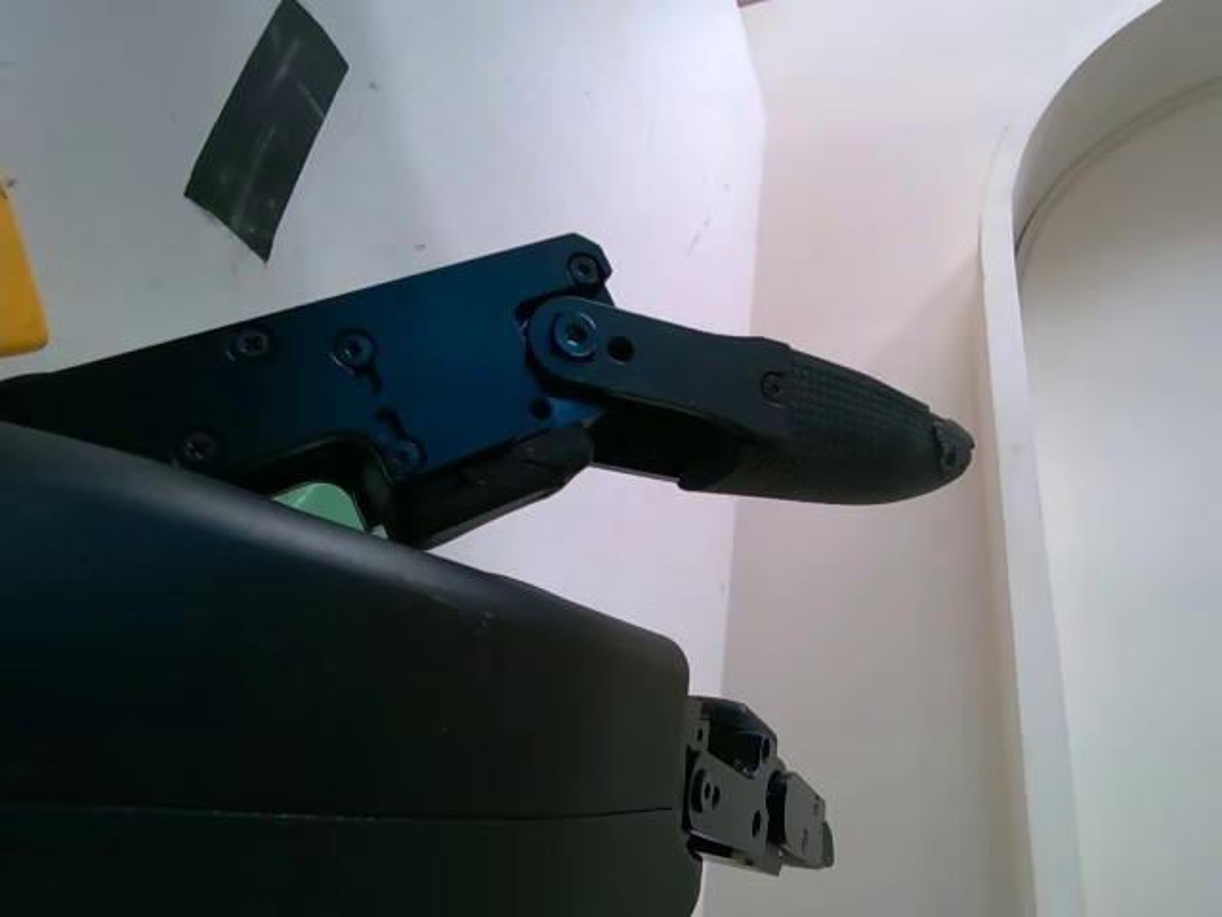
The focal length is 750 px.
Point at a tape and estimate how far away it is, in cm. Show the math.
Position in the image: (266, 125)
Edges: (224, 107), (313, 144)
Size in pixels = sqrt((313 - 224)^2 + (144 - 107)^2) = 96 px
Physical size ≈ 2.9 cm
Distance from the camera = focal length * physical size / size in pixels = 750 * 2.9 / 96 = 22.7 cm
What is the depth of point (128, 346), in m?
0.18
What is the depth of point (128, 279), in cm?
18.4
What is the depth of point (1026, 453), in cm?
55.1
